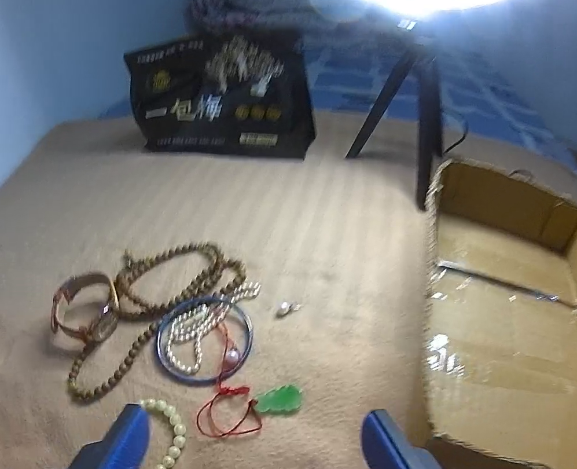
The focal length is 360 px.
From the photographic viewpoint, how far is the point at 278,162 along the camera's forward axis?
1.413ft

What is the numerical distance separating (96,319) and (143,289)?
0.054 metres

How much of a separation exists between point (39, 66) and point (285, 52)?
52.4 centimetres

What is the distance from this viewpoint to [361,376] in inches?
8.61

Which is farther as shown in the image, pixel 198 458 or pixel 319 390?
pixel 319 390

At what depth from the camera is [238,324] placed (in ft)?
0.837

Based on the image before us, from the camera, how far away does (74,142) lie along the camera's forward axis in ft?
1.801

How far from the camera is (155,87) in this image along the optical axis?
0.430 metres

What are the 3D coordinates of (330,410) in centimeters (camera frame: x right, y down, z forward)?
(2.8, 10.8, 20.2)

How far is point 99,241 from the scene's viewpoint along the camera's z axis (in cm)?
33.9

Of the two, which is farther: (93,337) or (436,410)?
(93,337)

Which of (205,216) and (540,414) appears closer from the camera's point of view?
(540,414)

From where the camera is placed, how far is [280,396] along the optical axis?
0.208 metres

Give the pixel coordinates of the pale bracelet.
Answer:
(166, 450)

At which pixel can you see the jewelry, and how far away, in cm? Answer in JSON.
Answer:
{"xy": [161, 329], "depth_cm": 24.6}

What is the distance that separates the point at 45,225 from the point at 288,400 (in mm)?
370

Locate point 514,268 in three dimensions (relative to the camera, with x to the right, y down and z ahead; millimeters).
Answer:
(210, 19, 281)

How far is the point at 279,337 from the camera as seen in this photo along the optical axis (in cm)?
24.5

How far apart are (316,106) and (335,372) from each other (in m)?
0.501
